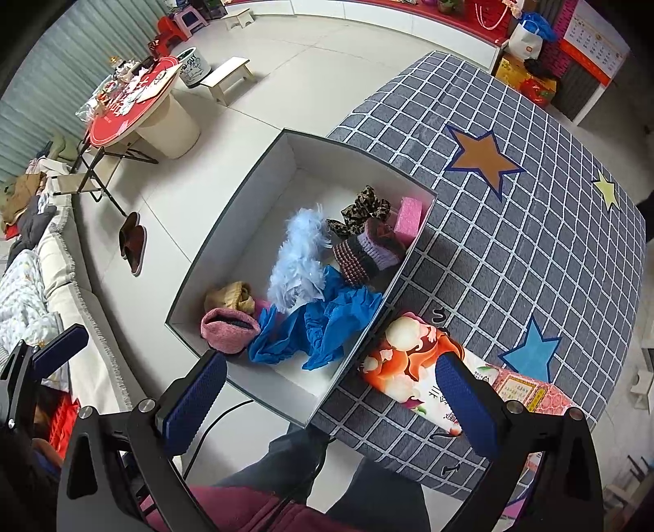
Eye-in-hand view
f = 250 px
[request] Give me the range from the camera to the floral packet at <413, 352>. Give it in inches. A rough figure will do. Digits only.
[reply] 10
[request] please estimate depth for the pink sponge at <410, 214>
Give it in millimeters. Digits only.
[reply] 264
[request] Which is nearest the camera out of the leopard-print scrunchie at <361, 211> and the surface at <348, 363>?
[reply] surface at <348, 363>
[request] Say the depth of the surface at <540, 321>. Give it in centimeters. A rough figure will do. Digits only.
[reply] 28
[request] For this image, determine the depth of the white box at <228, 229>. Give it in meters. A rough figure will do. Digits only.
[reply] 0.28
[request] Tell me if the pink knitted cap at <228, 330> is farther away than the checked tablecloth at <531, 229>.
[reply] No
